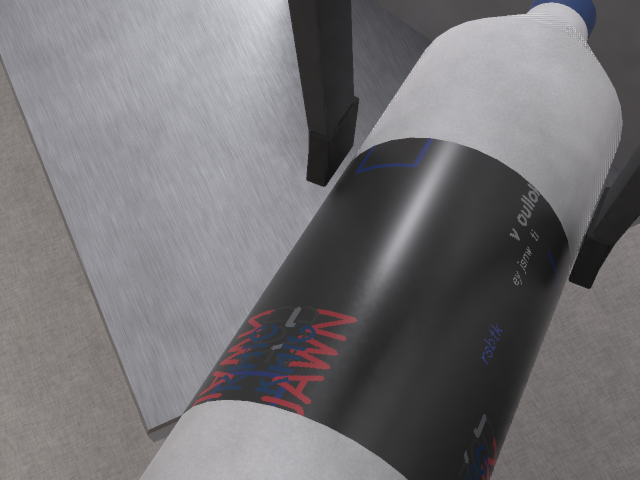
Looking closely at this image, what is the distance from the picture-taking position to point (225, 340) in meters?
0.59

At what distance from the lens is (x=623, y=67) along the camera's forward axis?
550 mm

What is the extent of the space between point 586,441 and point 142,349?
764 mm

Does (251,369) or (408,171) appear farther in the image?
(408,171)

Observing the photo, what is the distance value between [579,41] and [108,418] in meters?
0.95

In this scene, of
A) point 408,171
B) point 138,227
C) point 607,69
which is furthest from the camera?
point 138,227

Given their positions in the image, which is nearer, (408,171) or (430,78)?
(408,171)

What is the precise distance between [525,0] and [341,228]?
323mm

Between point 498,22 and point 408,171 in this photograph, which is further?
point 498,22

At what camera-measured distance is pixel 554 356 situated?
48.22 inches

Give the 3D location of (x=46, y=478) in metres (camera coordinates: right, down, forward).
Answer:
(-0.333, 0.290, 1.169)

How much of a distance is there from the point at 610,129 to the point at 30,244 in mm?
1049

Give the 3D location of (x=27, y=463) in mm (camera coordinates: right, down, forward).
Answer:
(-358, 273, 1176)

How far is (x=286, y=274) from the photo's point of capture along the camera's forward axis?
0.29 m

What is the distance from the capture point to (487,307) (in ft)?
0.91

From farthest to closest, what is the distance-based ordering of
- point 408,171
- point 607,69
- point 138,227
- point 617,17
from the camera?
point 138,227
point 607,69
point 617,17
point 408,171

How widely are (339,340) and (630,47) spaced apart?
34.9 centimetres

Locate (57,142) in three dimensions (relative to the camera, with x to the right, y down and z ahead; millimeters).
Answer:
(-174, -65, 638)

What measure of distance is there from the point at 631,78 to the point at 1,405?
920 mm

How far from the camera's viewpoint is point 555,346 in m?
1.23

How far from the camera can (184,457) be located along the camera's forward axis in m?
0.24

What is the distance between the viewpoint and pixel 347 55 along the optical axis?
1.041 feet

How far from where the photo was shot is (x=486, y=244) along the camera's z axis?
0.948 feet
